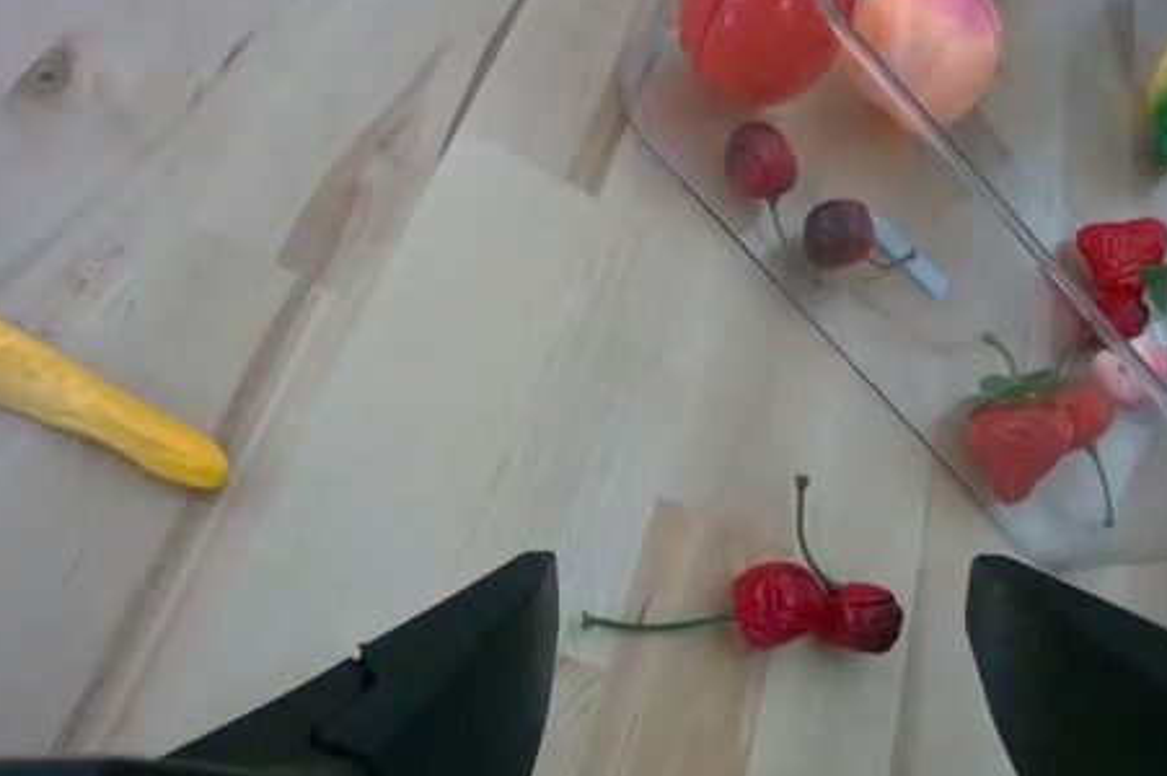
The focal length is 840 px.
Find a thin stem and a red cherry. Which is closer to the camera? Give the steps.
Thin stem: pixel (725, 616), depth ~ 22.5 cm
Red cherry: pixel (762, 161), depth ~ 26.5 cm
Depths: 22.5 < 26.5
Closer to the camera: thin stem
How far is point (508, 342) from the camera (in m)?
0.223
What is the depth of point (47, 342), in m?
0.177
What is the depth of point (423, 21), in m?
0.243
